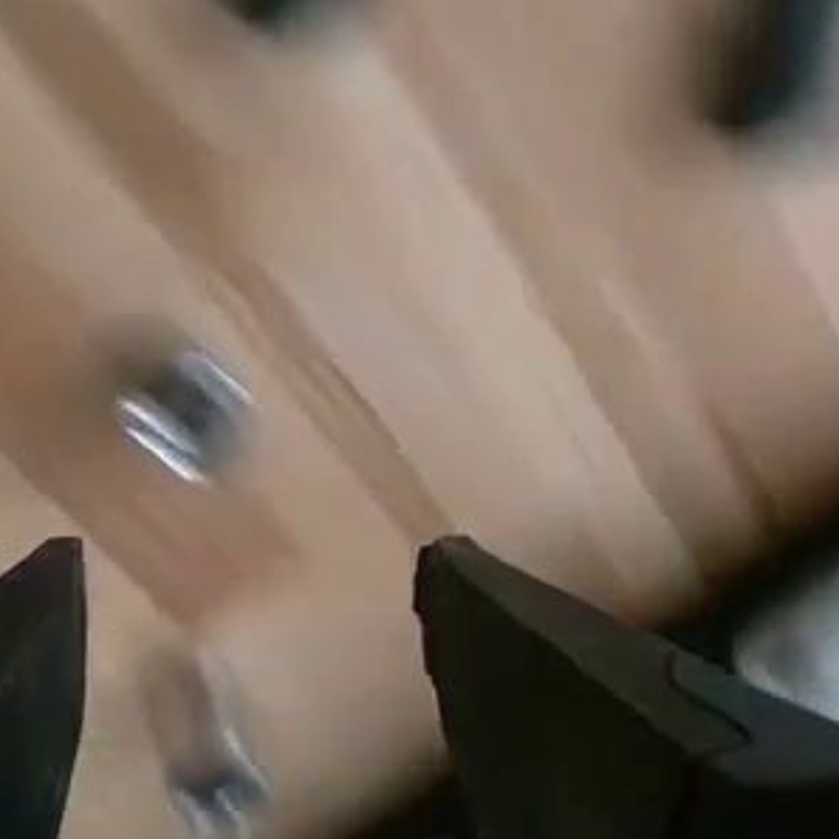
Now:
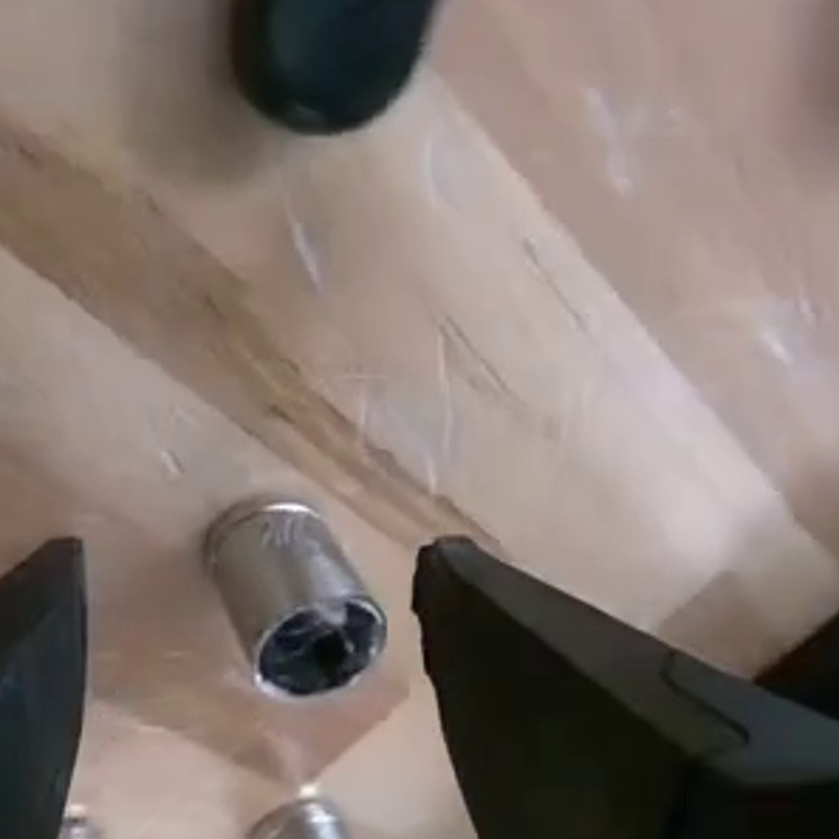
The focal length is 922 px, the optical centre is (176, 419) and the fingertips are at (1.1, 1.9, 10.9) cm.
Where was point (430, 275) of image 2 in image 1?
[355, 191]
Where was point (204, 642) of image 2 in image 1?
[128, 456]
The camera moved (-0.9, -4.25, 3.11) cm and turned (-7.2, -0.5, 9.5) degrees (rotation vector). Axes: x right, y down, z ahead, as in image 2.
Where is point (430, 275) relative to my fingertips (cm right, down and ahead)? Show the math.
Same point in image 1: (355, 191)
Lens distortion: small
Without the rotation = (355, 191) rotated by (7.2, 0.5, -9.5) degrees = (319, 35)
Parallax in y = 35 - 275 = -240 px
Pixels from centre = 35 - 419 = -384 px
Depth = (focal length × move down - pixels from centre × move ahead) / parallax = (922 × (-4.25) - (-384) × 3.11) / (-240) = (-3918.5 - (-1194.24)) / (-240) = -2724.26 / (-240) = 11.4 cm
Right of the camera = (x - centre x) × depth / focal length = (430 - 176) × 11.4 / 922 = 3.1 cm
Down from the camera = (y - centre y) × depth / focal length = (275 - 419) × 11.4 / 922 = -1.8 cm
From the fingertips = (right, down, depth) - fingertips = (3.1, -1.8, 11.4) - (1.1, 1.9, 10.9) = (2.0, -3.7, 0.5) cm
Is that point where the fingertips would close? no
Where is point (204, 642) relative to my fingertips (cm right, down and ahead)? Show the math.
Same point in image 1: (128, 456)
Lens distortion: small
Without the rotation = (128, 456) rotated by (7.2, 0.5, -9.5) degrees = (133, 347)
Parallax in y = 347 - 642 = -295 px
Pixels from centre = 347 - 419 = -72 px
Depth = (focal length × move down - pixels from centre × move ahead) / parallax = (922 × (-4.25) - (-72) × 3.11) / (-295) = (-3918.5 - (-223.92)) / (-295) = -3694.58 / (-295) = 12.5 cm
Right of the camera = (x - centre x) × depth / focal length = (204 - 176) × 12.5 / 922 = 0.4 cm
Down from the camera = (y - centre y) × depth / focal length = (642 - 419) × 12.5 / 922 = 3.0 cm
From the fingertips = (right, down, depth) - fingertips = (0.4, 3.0, 12.5) - (1.1, 1.9, 10.9) = (-0.7, 1.1, 1.6) cm
Is that point where the fingertips would close? maybe
